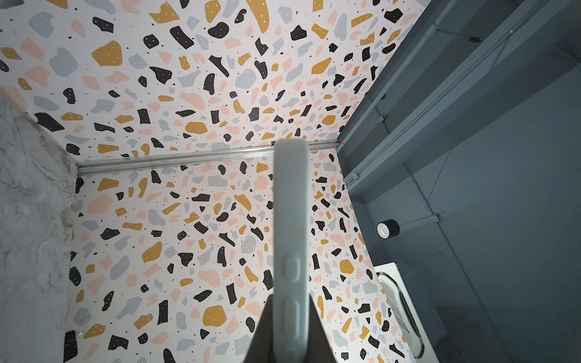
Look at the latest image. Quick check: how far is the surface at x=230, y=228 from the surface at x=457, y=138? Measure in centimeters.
256.3
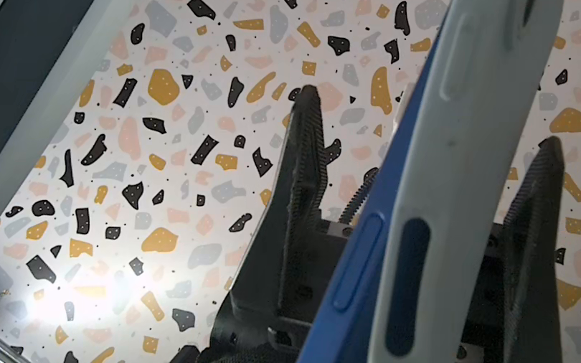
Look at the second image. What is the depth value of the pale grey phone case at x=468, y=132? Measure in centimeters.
7.8
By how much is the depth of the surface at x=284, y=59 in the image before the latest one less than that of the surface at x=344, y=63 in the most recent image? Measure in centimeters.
28.8
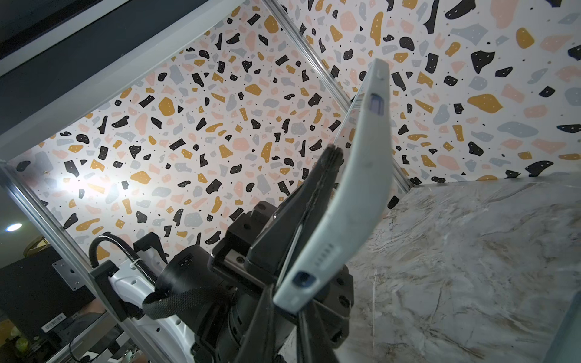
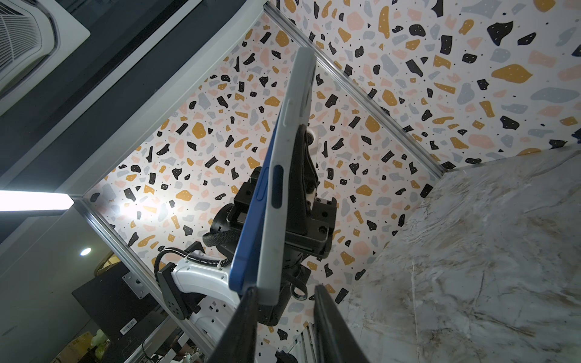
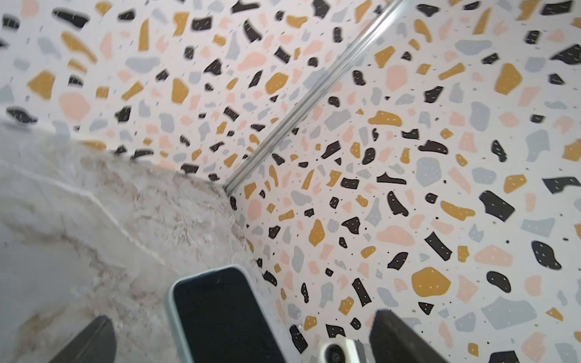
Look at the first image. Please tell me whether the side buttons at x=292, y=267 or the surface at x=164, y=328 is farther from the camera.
surface at x=164, y=328
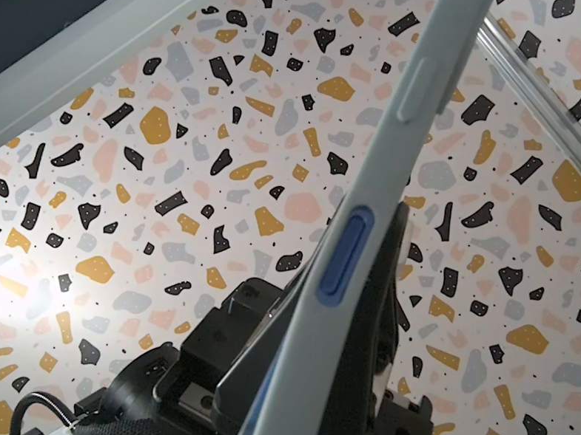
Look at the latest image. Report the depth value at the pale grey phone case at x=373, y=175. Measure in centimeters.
10.5
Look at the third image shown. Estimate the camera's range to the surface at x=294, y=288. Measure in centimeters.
6.7
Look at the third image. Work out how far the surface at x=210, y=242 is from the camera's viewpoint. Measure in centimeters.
71.9
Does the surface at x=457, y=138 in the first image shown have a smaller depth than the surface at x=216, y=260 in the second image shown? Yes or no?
no
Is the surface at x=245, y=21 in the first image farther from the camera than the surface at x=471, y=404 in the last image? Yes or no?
no
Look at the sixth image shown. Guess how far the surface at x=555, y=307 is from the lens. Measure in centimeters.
77.3
